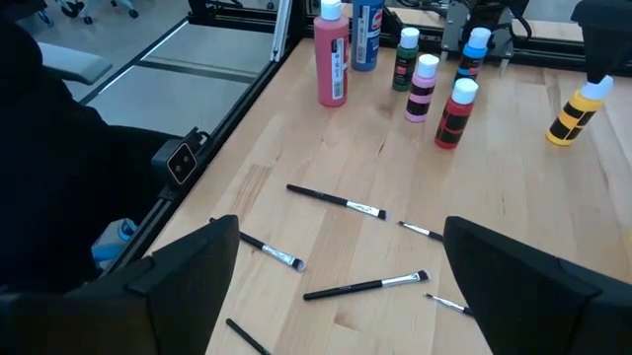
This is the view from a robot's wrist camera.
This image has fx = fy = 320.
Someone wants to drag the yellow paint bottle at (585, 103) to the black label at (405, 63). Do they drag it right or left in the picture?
Left.
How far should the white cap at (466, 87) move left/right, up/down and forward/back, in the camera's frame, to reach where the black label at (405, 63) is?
Left by 4.2 cm, up by 7.1 cm, forward by 12.0 cm.
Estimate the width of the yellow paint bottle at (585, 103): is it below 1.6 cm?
Nope.
